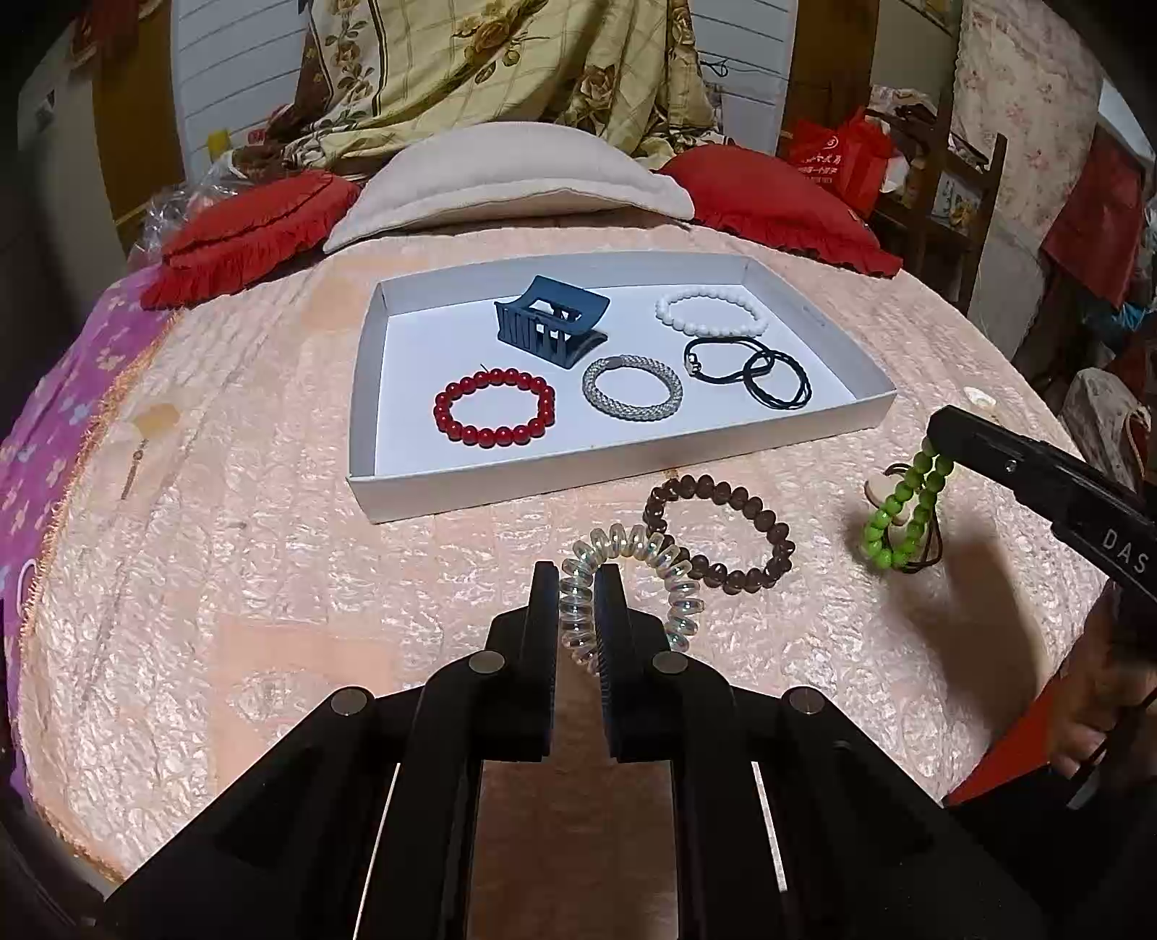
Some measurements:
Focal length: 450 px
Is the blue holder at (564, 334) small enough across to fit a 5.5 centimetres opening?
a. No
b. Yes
a. No
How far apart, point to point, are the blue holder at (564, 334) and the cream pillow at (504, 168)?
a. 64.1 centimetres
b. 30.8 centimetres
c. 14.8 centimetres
b. 30.8 centimetres
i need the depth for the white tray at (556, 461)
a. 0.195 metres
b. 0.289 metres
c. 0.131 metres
a. 0.195 metres
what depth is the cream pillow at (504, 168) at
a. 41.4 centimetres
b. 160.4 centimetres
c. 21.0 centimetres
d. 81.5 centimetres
a. 41.4 centimetres
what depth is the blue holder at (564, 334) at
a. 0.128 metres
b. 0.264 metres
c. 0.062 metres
b. 0.264 metres
